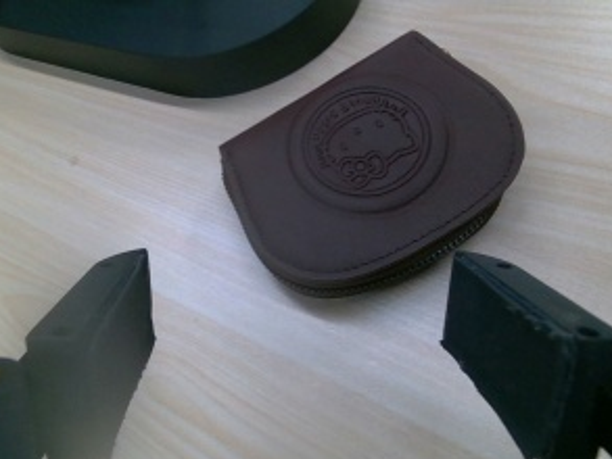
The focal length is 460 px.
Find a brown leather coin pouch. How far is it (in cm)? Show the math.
Position in the image: (370, 174)
Edge pixels: (253, 248), (502, 98)
Span in pixels = √((502 - 253)² + (248 - 98)²) = 291 px
Actual span ≈ 10.7 cm
Distance from the camera = focal length · actual span / span in pixels = 460 · 10.7 / 291 = 16.9 cm
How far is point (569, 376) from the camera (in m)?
0.067
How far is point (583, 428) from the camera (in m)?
0.069
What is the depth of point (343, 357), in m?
0.172
